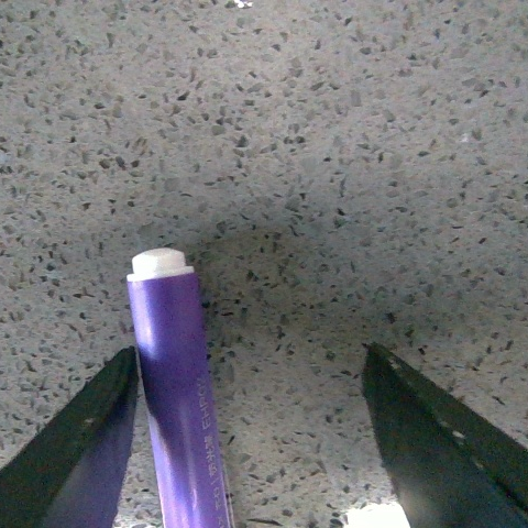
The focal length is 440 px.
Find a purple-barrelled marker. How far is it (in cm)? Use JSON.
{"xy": [164, 286], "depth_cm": 9.6}
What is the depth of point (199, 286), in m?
0.108
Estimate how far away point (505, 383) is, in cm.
10.6
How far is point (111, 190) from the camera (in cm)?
10.8
